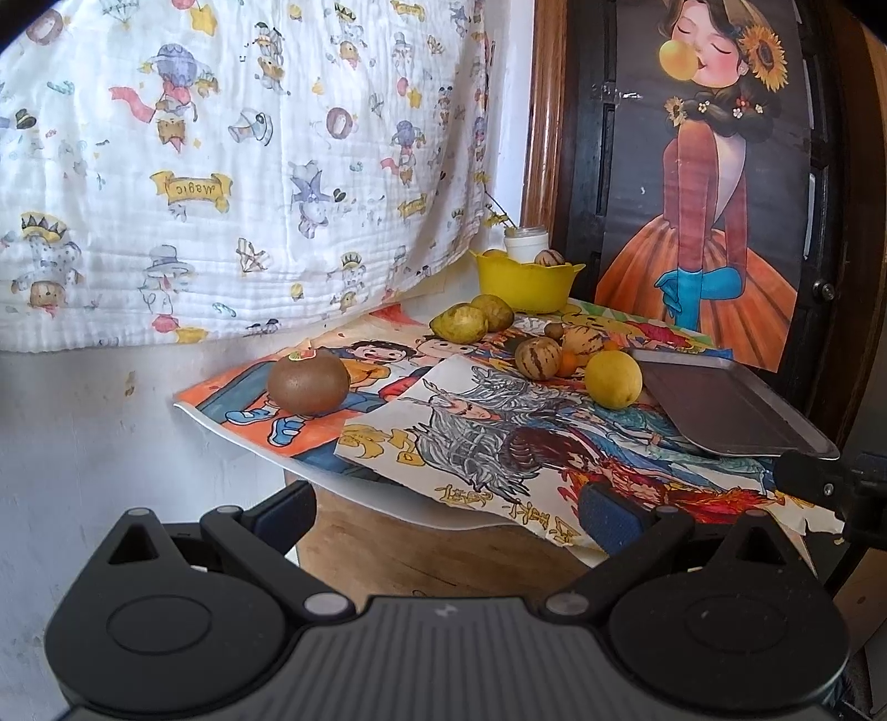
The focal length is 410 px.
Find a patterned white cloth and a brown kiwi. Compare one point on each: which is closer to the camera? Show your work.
Patterned white cloth: pixel (232, 167), depth ~ 25.7 cm
Brown kiwi: pixel (308, 384), depth ~ 28.5 cm
Compare the depths: 25.7 < 28.5
Answer: patterned white cloth
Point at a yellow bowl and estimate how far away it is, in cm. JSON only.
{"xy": [523, 285], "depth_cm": 68.4}
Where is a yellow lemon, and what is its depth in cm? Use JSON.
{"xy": [613, 380], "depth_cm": 35.6}
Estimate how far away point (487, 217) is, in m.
0.748
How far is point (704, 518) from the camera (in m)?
0.217
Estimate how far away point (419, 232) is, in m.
0.524
